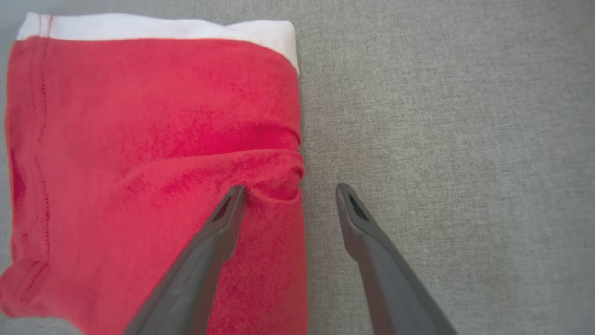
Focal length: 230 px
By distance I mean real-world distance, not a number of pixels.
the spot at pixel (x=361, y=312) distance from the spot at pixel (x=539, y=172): 11.1 centimetres
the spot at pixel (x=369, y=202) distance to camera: 11.8 centimetres
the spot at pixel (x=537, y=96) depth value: 10.8 centimetres
